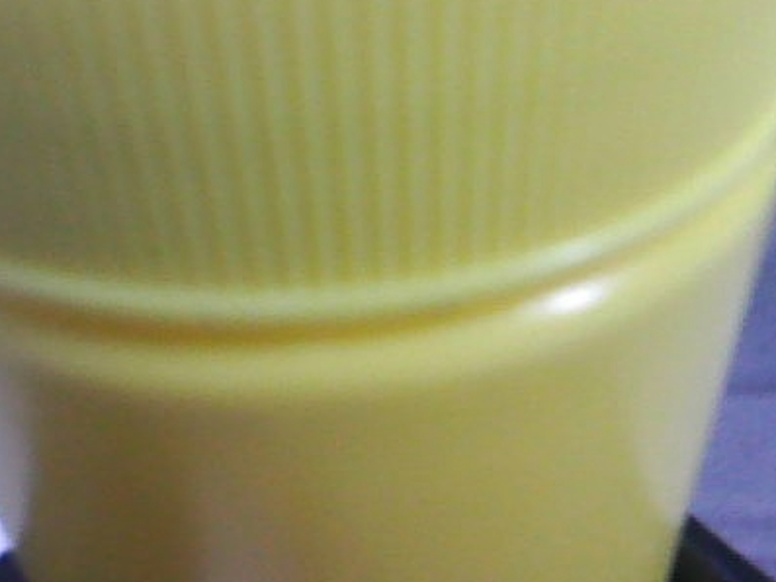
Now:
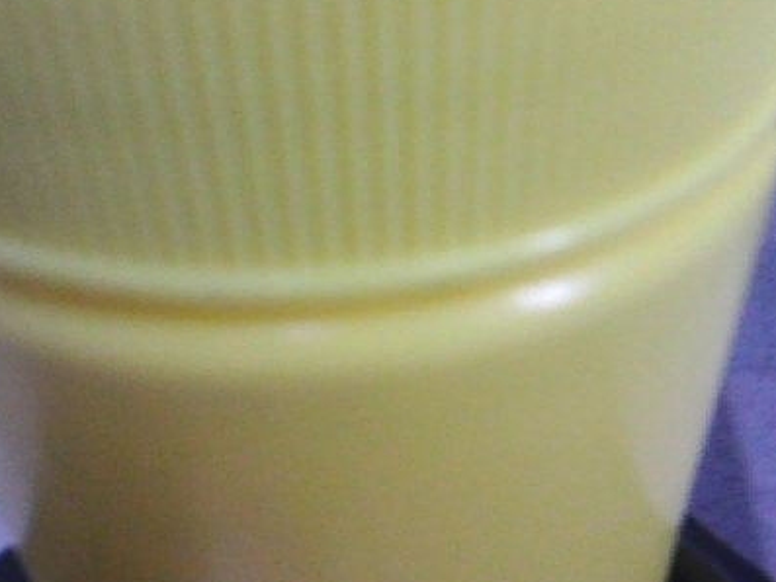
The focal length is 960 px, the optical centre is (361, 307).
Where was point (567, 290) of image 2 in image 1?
moved
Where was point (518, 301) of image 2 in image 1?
moved
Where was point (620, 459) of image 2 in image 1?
moved
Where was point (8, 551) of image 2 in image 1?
on the gripper
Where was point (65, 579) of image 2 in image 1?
on the gripper
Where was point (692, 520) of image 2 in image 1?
on the gripper
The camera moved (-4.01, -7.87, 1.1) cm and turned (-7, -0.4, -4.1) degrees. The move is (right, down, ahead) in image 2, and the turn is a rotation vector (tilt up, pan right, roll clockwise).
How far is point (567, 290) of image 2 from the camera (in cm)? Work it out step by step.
In image 1: it moved, so can't triangulate
Depth ≈ 6.2 cm
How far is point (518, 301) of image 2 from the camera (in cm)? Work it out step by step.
In image 1: it moved, so can't triangulate
Depth ≈ 6.0 cm
